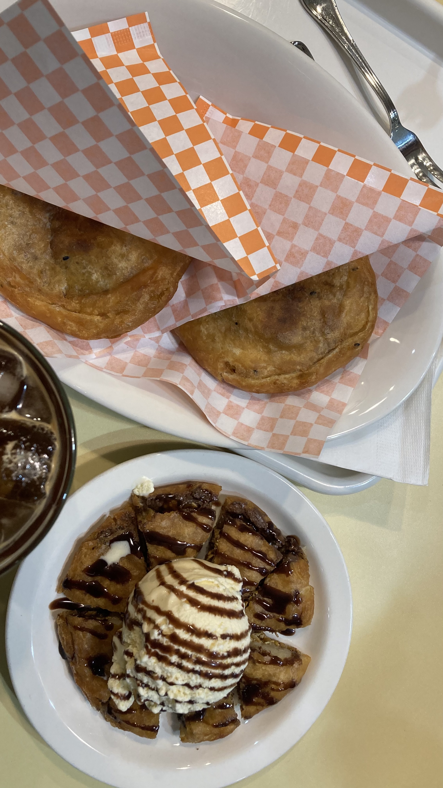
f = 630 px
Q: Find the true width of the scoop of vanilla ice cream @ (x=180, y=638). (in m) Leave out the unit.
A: 0.064
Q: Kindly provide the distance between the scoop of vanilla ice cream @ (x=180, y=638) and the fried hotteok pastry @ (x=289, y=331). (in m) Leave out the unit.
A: 0.156
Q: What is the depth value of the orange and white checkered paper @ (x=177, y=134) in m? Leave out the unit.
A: 0.263
